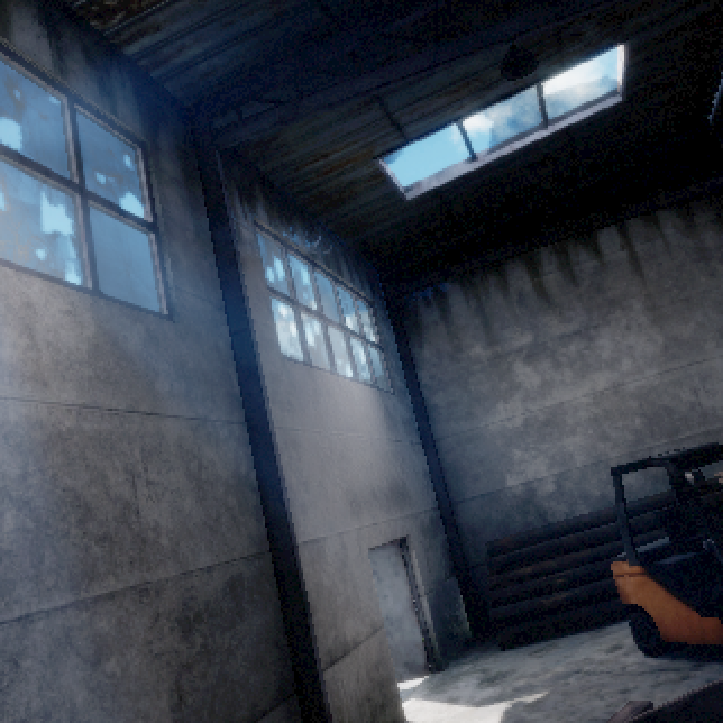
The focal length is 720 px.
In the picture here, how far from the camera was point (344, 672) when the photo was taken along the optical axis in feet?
28.5

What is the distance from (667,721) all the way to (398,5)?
25.1 ft

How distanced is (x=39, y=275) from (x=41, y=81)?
1.95m

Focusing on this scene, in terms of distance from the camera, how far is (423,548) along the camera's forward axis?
523 inches

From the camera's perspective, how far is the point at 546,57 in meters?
10.3

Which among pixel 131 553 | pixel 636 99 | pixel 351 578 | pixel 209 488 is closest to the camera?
pixel 131 553

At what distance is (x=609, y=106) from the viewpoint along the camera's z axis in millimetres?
12348

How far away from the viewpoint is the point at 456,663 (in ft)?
41.3

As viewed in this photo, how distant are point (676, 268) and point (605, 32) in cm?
609

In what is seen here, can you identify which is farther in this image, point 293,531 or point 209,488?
point 293,531

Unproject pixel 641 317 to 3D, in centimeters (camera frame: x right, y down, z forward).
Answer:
(592, -94, 1460)

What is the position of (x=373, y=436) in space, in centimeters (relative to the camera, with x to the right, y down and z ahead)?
(26, 122, 1241)

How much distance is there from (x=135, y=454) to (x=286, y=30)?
5106mm

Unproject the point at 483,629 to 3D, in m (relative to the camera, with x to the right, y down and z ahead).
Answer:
(2.51, 5.27, 14.78)

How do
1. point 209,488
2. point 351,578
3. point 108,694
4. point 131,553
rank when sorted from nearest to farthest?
point 108,694 → point 131,553 → point 209,488 → point 351,578

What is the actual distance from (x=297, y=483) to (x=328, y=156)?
202 inches

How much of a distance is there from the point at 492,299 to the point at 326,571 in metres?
8.40

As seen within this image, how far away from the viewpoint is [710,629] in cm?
834

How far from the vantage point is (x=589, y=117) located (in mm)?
12593

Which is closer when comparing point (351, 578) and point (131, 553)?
point (131, 553)

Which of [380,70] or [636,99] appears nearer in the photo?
[380,70]

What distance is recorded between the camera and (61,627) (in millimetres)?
4925

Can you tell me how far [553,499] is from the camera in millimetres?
14740
